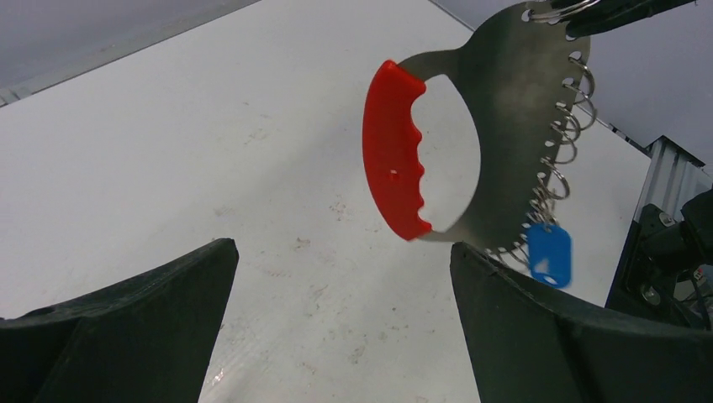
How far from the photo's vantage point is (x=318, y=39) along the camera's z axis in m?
0.597

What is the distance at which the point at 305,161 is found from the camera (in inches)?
18.63

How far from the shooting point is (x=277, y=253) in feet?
1.325

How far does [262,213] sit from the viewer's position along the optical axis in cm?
42.3

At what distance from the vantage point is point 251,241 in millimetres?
403

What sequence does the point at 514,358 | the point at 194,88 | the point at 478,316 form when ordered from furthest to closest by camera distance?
1. the point at 194,88
2. the point at 478,316
3. the point at 514,358

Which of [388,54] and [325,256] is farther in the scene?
[388,54]

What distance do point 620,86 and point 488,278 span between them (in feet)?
2.622

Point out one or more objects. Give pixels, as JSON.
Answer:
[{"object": "blue key", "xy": [550, 256]}]

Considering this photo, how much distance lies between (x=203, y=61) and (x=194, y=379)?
0.503 meters

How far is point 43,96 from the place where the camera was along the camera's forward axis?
16.65 inches

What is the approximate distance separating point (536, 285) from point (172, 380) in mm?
102

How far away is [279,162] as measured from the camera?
462 mm

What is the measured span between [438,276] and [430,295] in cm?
2.7

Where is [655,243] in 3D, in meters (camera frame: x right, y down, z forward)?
(0.439, 0.054, 0.524)

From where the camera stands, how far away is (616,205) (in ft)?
1.933

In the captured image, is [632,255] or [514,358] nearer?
[514,358]

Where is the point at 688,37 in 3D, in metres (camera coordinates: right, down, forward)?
(0.555, -0.281, 0.600)
